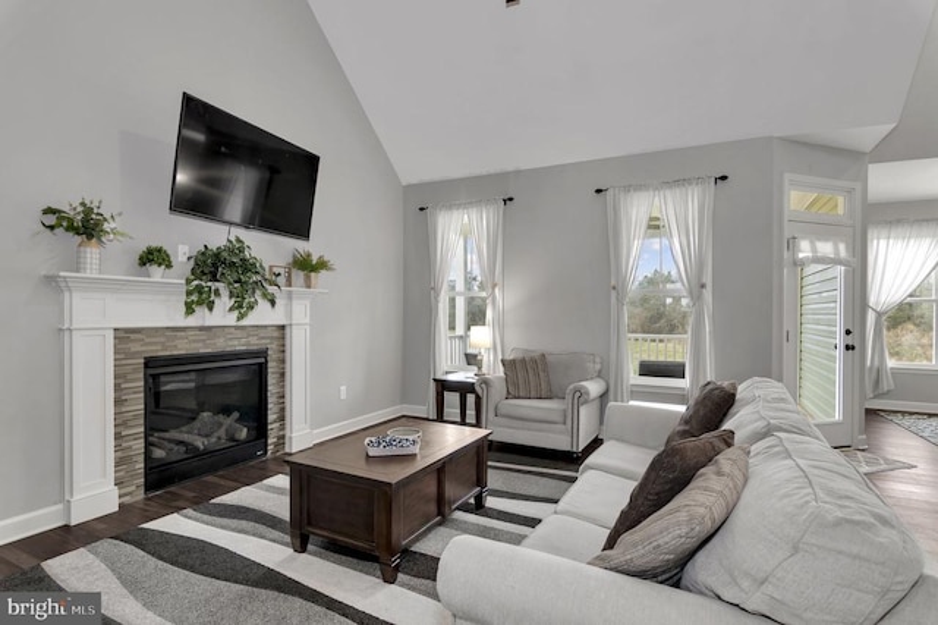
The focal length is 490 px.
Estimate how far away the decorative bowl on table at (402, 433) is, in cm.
272.5
